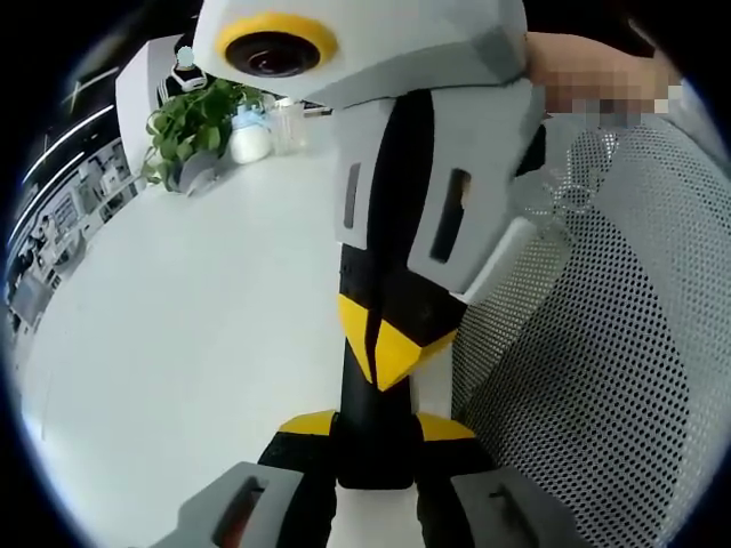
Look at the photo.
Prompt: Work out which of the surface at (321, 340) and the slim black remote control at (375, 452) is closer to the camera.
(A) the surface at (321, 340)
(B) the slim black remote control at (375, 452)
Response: B

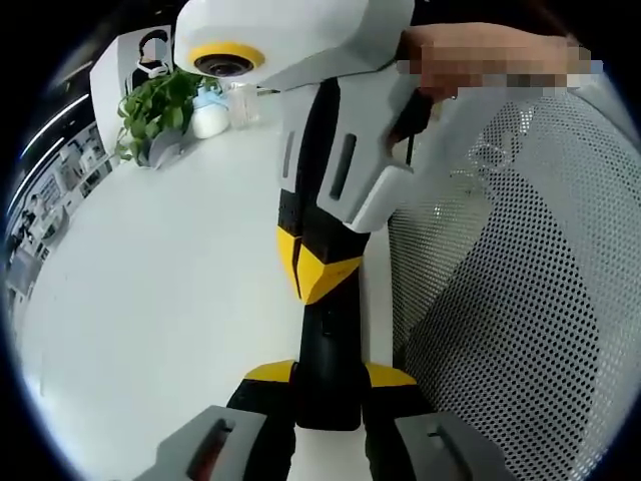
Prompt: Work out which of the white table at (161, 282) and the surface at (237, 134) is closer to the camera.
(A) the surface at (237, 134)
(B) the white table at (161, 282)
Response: B

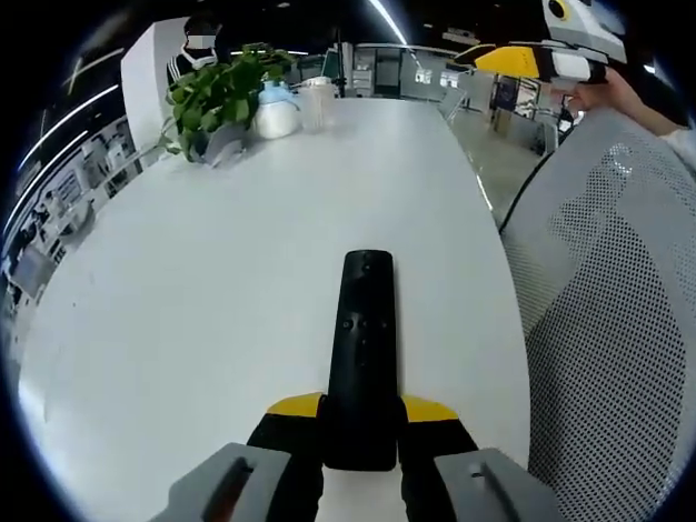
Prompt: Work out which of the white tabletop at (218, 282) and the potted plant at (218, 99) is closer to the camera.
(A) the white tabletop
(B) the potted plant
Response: A

